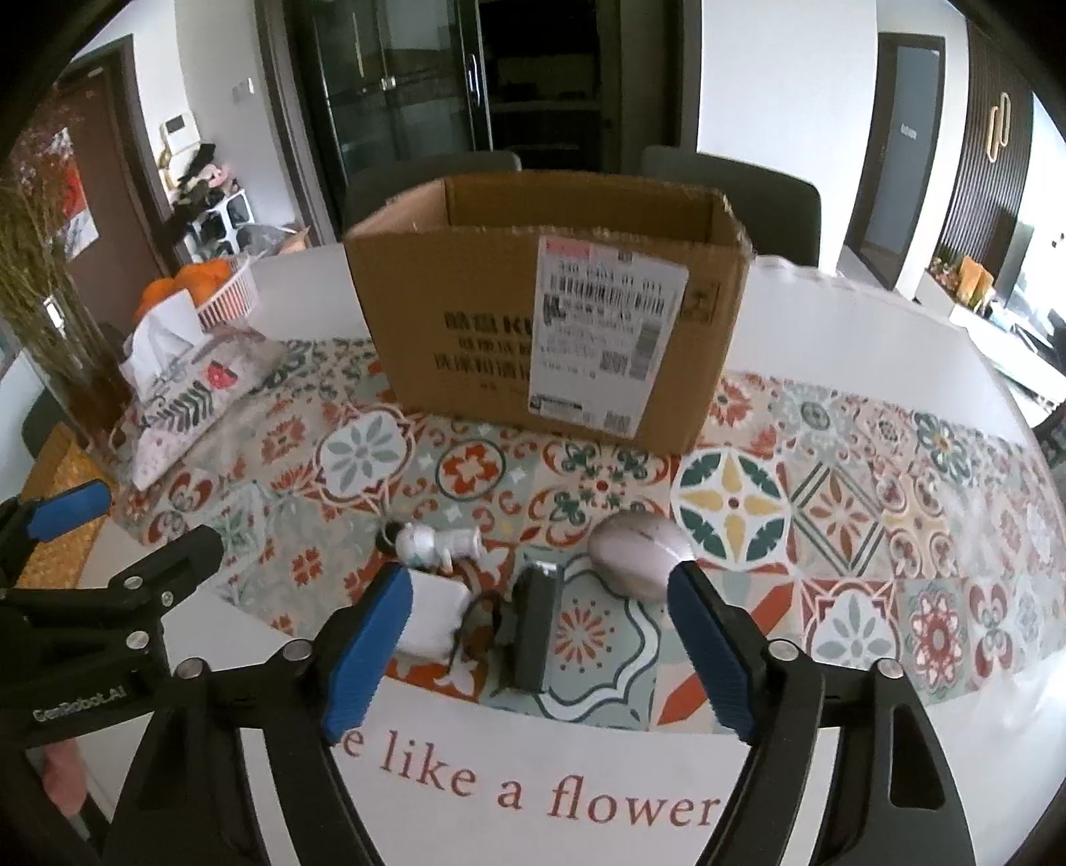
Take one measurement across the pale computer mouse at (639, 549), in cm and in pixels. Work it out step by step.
True size ≈ 4.9 cm
Edge pixels: (613, 589), (662, 516)
Size in pixels = √((662 - 613)² + (589 - 516)²) = 88 px
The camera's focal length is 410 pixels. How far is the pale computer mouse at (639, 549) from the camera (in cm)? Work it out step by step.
Distance from the camera = focal length × true size / size in pixels = 410 × 4.9 / 88 = 22.8 cm
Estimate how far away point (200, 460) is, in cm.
31.0
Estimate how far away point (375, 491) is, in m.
0.28
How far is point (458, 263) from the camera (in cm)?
19.8
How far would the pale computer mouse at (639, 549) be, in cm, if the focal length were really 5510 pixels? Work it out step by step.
Distance from the camera = focal length × true size / size in pixels = 5510 × 4.9 / 88 = 306.8 cm
